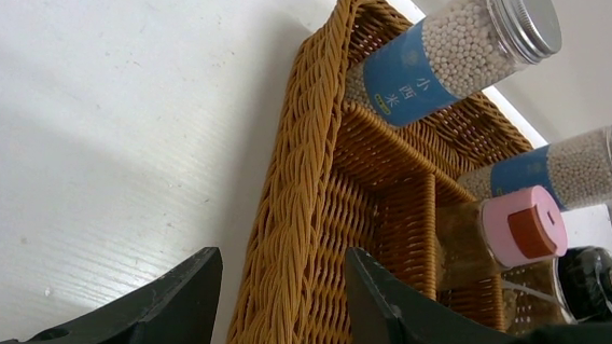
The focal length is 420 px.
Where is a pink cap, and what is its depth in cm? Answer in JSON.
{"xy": [524, 228], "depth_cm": 25.4}
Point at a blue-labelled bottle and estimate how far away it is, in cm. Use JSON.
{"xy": [498, 28], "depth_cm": 22.9}
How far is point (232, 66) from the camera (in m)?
0.291
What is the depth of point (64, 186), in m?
0.200
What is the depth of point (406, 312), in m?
0.087
